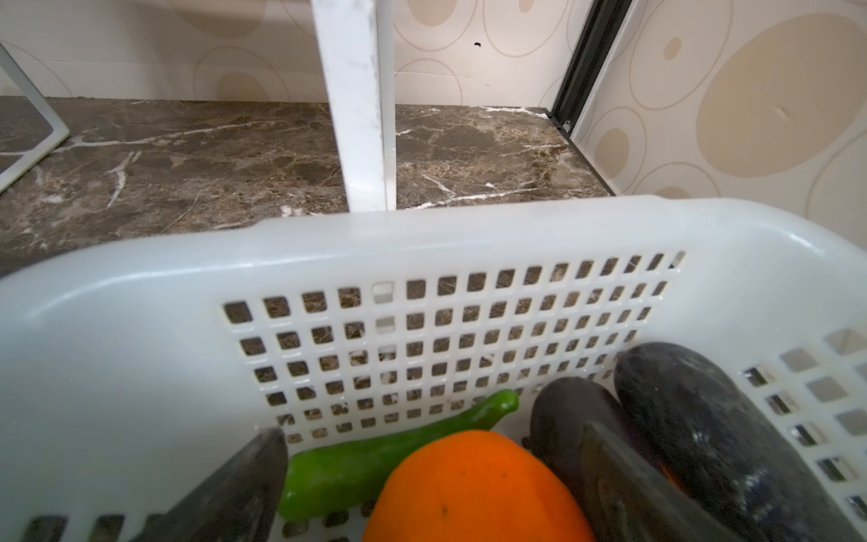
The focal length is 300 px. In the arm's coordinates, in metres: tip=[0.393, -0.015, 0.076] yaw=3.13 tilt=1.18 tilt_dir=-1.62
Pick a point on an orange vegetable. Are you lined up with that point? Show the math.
Orange vegetable: at (479, 493)
Spot straight below the gripper: (429, 444)
Gap right in the picture ≈ 0.013 m
Gap up in the picture ≈ -0.014 m
Picture right, in the arm's axes = (cos(yaw), sin(yaw)) = (cos(3.13), sin(3.13)) = (-1.000, 0.012)
Picture up, in the arm's axes = (-sin(yaw), cos(yaw)) = (-0.012, -1.000)
Move = gap right · picture right + gap up · picture up = 0.013 · (-1.000, 0.012) + (-0.014) · (-0.012, -1.000) = (-0.013, 0.014) m
Target = tip + move = (0.393, -0.015) + (-0.013, 0.014) = (0.380, -0.001) m
Distance to move = √((-0.013)² + 0.014²) = 0.019 m
Lined up (within 0.02 m)? 0.019 < 0.02, so yes
